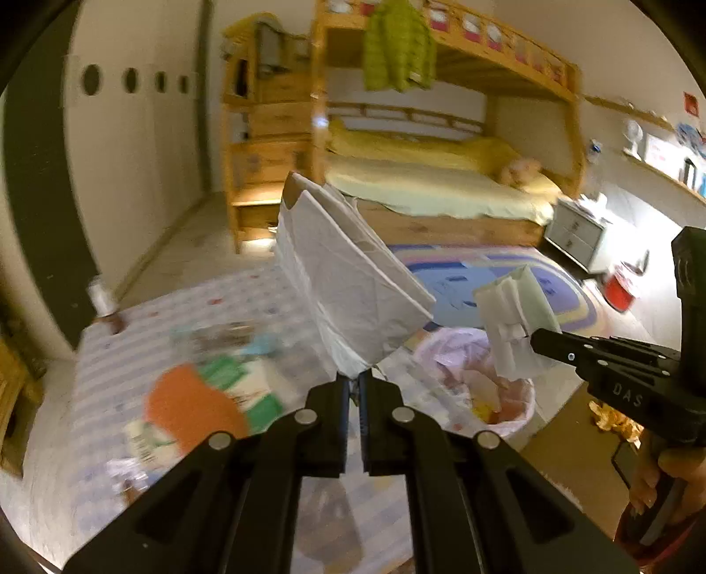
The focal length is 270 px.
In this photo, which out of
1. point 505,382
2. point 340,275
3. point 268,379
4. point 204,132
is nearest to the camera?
point 340,275

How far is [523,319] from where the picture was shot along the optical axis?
0.565 ft

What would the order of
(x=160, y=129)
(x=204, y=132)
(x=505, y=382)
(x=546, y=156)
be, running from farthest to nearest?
(x=204, y=132) → (x=546, y=156) → (x=160, y=129) → (x=505, y=382)

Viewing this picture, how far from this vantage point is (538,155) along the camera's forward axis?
1744 mm

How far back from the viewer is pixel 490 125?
223.7cm

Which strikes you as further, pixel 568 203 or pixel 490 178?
pixel 490 178

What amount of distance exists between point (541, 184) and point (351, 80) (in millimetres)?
1910

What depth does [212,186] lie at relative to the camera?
2.299 meters

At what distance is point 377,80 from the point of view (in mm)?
1014

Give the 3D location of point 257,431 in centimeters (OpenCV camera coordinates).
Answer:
(-8.9, 12.4, 22.3)

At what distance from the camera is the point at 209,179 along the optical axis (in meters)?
2.210

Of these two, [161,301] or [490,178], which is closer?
[161,301]

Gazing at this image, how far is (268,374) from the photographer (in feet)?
0.915

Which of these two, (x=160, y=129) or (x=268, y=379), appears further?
(x=160, y=129)

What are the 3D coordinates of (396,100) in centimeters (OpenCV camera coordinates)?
(42.8, -192.2, 210.0)

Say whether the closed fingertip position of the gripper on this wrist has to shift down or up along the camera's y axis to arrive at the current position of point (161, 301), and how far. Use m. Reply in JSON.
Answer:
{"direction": "up", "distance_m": 0.030}

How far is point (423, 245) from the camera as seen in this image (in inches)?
58.55

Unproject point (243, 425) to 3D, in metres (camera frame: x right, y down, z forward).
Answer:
(-0.096, 0.112, 0.209)

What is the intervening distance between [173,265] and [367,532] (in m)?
1.547

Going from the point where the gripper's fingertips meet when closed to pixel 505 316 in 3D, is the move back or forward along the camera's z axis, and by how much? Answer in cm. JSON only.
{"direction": "forward", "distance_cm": 5.3}

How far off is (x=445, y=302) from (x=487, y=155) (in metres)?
1.975

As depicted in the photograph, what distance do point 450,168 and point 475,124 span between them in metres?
1.036

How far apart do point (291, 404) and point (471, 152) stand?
272.0 centimetres

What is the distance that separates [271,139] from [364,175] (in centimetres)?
68.0

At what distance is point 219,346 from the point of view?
288 millimetres

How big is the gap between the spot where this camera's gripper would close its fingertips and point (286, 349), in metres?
0.202

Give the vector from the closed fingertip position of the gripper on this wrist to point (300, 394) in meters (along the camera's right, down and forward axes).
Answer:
(-0.053, 0.064, 0.135)
